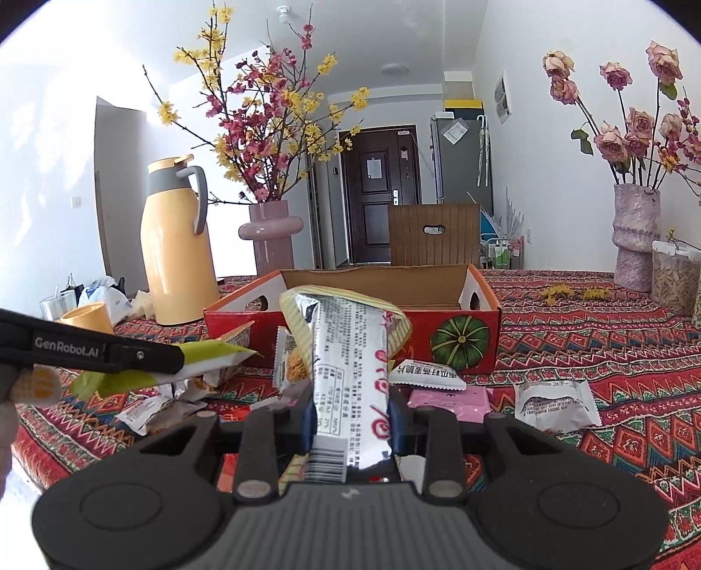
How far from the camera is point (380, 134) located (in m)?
4.32

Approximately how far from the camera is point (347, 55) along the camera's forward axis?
2773mm

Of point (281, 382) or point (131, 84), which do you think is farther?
point (131, 84)

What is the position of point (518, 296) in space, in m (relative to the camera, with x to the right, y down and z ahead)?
(0.301, -0.036, 0.535)

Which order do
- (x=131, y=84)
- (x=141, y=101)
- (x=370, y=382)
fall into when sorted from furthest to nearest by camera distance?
(x=141, y=101) > (x=131, y=84) > (x=370, y=382)

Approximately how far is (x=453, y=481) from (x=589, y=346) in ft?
1.26

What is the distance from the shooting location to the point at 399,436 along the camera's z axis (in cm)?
9.4

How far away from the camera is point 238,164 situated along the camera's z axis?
0.57m

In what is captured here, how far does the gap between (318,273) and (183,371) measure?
0.39 m

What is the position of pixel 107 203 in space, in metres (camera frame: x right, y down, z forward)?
(-2.807, -1.306, 2.811)

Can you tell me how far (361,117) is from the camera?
13.580ft

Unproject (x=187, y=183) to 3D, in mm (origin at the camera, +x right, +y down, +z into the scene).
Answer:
(-305, -248, 515)

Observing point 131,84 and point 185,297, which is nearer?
point 185,297

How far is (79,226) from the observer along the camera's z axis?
198.3 centimetres

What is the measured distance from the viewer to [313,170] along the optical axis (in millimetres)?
3705

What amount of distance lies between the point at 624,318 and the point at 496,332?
0.33 meters

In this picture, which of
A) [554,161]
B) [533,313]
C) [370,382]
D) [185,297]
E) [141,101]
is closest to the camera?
[370,382]

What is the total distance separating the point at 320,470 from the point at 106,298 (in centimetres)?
65.6

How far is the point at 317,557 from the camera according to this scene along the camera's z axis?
39 mm

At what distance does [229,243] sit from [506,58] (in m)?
2.90

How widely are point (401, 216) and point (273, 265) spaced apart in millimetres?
788

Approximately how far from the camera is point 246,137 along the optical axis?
0.55m

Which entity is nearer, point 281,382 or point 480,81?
point 281,382
